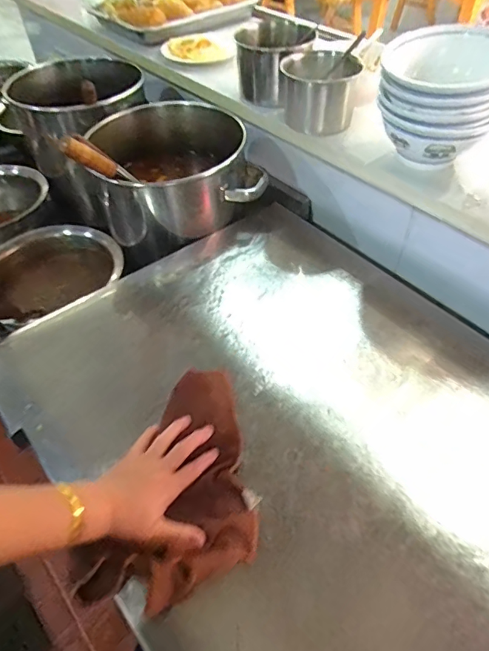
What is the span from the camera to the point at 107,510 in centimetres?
47.8

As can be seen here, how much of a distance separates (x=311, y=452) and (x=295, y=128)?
592 mm

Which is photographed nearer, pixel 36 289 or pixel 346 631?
pixel 346 631

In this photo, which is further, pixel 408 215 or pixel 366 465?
pixel 408 215

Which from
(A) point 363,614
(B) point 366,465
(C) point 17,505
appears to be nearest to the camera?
(C) point 17,505

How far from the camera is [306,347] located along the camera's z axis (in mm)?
697

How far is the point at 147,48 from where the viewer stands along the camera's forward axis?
1.081m

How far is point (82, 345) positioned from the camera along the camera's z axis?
0.709 metres

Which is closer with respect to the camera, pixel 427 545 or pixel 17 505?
pixel 17 505

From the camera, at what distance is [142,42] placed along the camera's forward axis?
3.545 ft

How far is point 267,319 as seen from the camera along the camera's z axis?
0.729m

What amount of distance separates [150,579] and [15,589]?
950 millimetres

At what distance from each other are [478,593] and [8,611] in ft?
3.812

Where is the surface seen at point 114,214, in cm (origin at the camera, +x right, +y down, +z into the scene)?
(-25.5, -21.9, 91.4)

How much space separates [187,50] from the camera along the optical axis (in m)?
1.037

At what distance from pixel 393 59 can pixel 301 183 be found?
377mm

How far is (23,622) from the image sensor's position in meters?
1.147

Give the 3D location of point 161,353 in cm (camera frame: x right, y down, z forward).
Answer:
(-12.4, 4.2, 68.8)

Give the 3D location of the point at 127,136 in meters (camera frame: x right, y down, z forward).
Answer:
(-0.234, -0.377, 0.924)

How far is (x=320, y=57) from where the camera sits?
0.796m

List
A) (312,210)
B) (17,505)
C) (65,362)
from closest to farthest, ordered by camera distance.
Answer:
(17,505) → (65,362) → (312,210)

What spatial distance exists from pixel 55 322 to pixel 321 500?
49.4 centimetres

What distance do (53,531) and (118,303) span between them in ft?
1.290
